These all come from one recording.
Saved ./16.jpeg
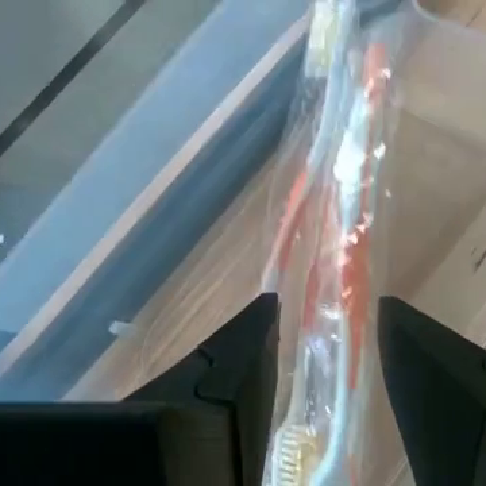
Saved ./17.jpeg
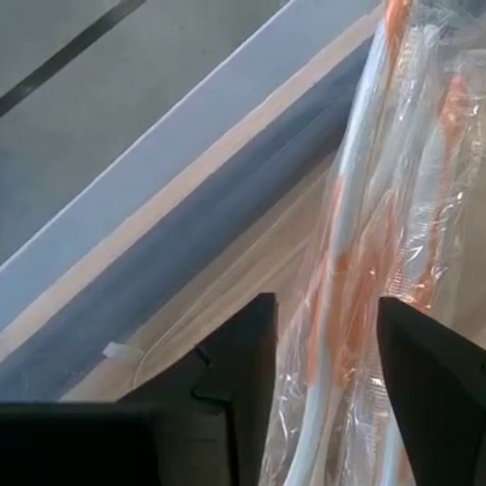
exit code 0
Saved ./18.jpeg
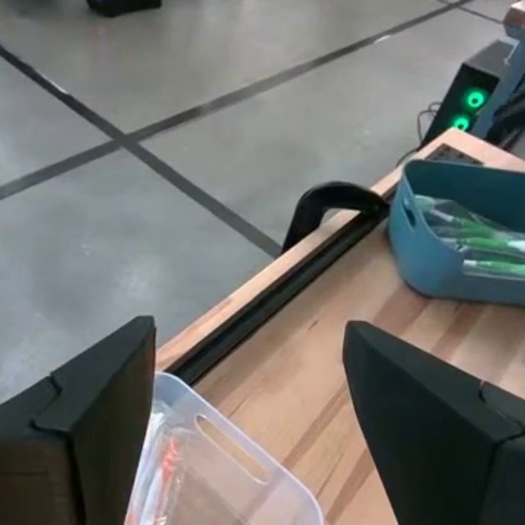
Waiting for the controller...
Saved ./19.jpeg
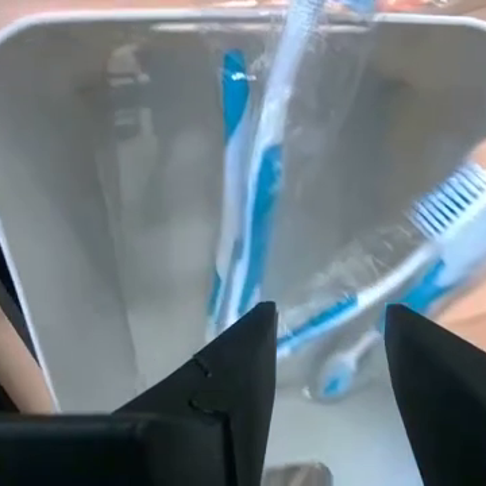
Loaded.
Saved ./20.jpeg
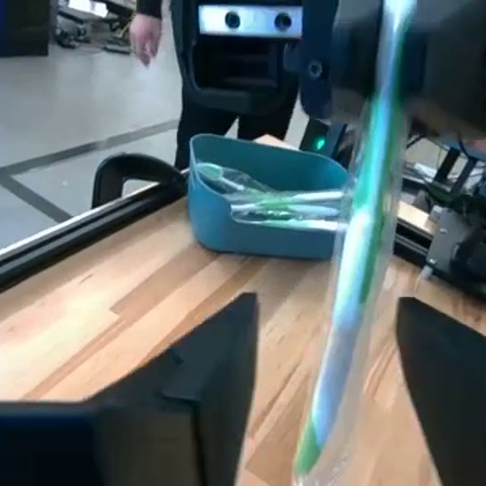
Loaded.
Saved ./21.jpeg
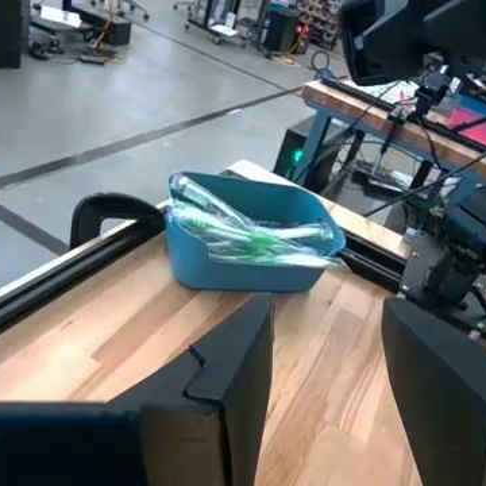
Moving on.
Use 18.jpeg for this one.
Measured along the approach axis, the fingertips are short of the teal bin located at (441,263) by 31.9 cm.
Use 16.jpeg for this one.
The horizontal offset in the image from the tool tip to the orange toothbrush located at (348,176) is 1.1 cm to the right.
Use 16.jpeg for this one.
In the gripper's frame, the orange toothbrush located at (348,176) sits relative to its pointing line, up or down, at 2.6 cm up.
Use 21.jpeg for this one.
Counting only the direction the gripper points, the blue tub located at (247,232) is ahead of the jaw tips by 38.4 cm.
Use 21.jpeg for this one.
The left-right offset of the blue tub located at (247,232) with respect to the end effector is 6.1 cm to the left.
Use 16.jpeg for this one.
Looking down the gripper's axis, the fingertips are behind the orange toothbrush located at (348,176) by 5.9 cm.
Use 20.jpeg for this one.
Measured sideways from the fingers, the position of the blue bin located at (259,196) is 4.7 cm to the left.
